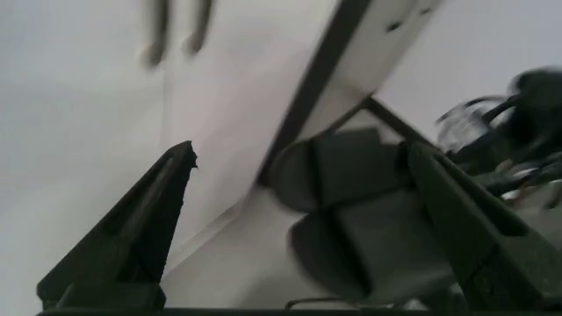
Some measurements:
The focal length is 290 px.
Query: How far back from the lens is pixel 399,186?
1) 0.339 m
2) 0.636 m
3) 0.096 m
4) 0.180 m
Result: 1)
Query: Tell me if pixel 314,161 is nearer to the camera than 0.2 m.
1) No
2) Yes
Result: 1)
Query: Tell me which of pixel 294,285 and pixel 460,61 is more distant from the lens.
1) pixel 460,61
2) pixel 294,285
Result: 1)
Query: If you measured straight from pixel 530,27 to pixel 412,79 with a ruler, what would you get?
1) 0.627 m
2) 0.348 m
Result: 2)
